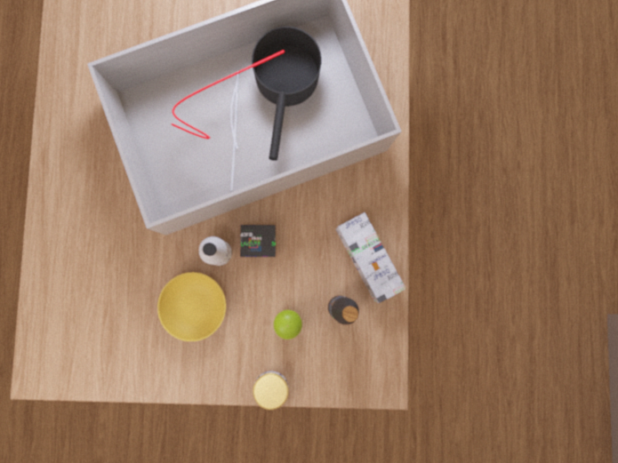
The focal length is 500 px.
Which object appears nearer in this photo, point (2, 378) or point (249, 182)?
point (249, 182)

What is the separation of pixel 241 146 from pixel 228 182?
10.0cm

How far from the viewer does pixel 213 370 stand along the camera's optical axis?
1.23 meters

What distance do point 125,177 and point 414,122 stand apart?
137.1cm

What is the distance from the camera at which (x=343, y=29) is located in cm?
122.9

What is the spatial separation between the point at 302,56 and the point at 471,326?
138.6cm

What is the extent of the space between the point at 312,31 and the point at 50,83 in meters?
0.69

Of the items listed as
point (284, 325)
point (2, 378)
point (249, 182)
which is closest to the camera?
point (284, 325)

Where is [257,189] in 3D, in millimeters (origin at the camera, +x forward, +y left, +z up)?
(1138, 117, 95)

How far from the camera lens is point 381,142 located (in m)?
1.16

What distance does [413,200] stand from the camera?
2.18m

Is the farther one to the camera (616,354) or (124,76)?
(616,354)

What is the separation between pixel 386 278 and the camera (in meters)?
1.20

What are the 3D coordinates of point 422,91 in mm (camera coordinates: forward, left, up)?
(2229, -501, 619)

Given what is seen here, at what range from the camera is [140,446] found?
2046 millimetres

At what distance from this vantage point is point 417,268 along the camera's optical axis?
7.071 ft

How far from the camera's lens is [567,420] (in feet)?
6.96
